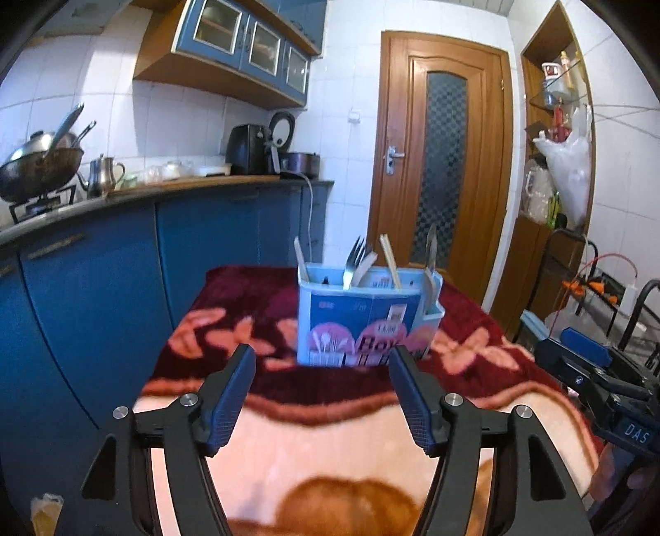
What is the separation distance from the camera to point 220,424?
0.069 metres

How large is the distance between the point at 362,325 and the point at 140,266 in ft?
1.838

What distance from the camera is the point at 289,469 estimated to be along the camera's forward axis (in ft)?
0.581

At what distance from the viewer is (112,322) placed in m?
0.449

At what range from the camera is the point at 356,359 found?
0.308 metres

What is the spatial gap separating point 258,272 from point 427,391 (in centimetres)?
52.0

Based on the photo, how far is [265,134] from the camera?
110.1cm

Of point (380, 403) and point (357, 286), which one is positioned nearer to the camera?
point (380, 403)

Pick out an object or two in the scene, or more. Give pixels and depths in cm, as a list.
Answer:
- light blue utensil box (363, 326): 27.9 cm
- wooden door (441, 165): 129.0 cm

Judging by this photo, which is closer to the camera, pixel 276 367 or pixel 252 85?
pixel 276 367

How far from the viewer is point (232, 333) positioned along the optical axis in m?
0.355

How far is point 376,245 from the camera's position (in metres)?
1.611

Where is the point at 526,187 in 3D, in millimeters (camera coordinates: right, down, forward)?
(1079, -507, 970)

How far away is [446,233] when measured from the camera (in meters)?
1.431

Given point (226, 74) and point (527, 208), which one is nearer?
point (226, 74)

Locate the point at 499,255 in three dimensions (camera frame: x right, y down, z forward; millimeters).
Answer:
(1099, -169, 1323)

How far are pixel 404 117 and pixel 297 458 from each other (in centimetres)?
163.9

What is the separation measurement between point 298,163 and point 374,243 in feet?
2.258
